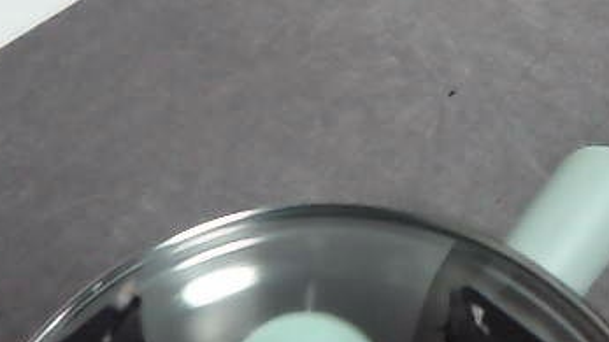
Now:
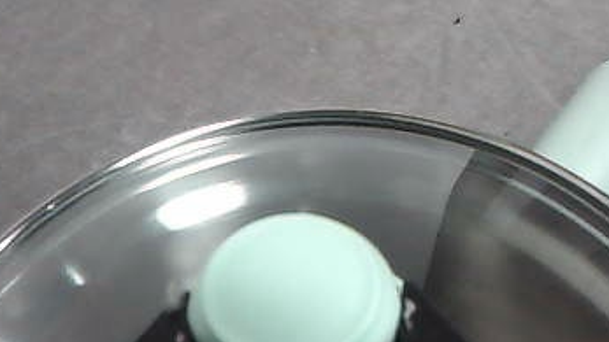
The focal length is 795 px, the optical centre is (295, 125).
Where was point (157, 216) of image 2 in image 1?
[185, 293]
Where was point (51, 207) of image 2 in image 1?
[97, 287]
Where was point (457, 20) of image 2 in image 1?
[451, 92]
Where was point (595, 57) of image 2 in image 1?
[578, 129]
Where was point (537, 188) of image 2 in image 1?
[509, 275]
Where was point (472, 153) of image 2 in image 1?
[453, 243]
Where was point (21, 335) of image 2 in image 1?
out of view
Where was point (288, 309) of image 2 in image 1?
out of view
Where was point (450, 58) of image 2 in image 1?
[445, 130]
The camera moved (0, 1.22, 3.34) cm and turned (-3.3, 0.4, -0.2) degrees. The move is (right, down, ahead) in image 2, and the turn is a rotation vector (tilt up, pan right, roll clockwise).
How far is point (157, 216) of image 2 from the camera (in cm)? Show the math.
Match in image 1: (185, 293)
Lens distortion: small
Without the rotation = (185, 293) rotated by (3.3, -0.4, 0.2) degrees = (180, 245)
Parallax in y = 245 − 216 = 29 px
Pixels from centre = 245 − 125 = 120 px
Depth = (focal length × move down − pixels from centre × move ahead) / parallax = (795 × 1.22 − 120 × 3.34) / 29 = (969.9 − 400.8) / 29 = 569.1 / 29 = 19.6 cm
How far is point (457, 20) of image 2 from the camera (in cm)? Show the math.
Match in image 1: (451, 92)
Lens distortion: small
Without the rotation = (451, 92) rotated by (3.3, -0.4, 0.2) degrees = (446, 47)
Parallax in y = 47 − 20 = 27 px
Pixels from centre = 47 − 125 = -78 px
Depth = (focal length × move down − pixels from centre × move ahead) / parallax = (795 × 1.22 − (-78) × 3.34) / 27 = (969.9 − (-260.52)) / 27 = 1230.42 / 27 = 45.6 cm
